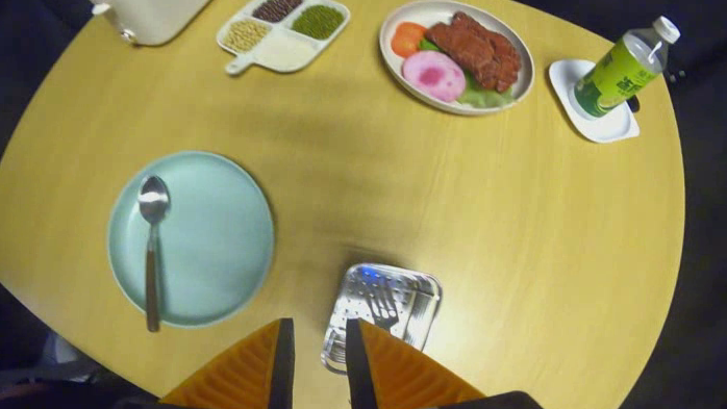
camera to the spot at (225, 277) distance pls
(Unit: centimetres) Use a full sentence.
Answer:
The spot at (225, 277) appears at a camera distance of 32.8 cm.
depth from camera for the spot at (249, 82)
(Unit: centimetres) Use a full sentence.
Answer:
The spot at (249, 82) is at a depth of 39.0 cm.
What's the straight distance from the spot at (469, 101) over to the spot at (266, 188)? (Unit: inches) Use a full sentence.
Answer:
The distance separating the spot at (469, 101) and the spot at (266, 188) is roughly 10.3 in.
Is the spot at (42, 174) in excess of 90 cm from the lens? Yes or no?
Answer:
no
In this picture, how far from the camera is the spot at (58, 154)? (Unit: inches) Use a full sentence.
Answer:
Seen from the camera, the spot at (58, 154) lies at a depth of 14.1 in.
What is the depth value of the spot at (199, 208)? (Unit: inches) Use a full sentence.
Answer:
The distance between the lens and the spot at (199, 208) is 13.5 in.
